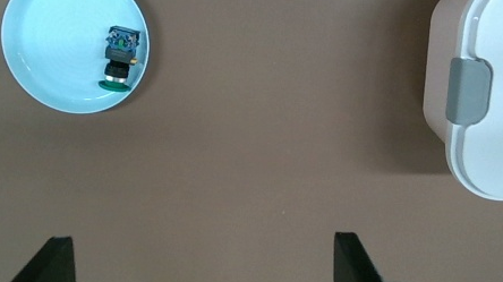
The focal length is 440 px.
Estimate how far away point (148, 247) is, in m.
0.628
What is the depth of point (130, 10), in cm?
54.8
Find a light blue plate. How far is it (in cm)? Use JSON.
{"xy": [61, 14], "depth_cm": 55.5}
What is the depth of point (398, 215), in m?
0.610
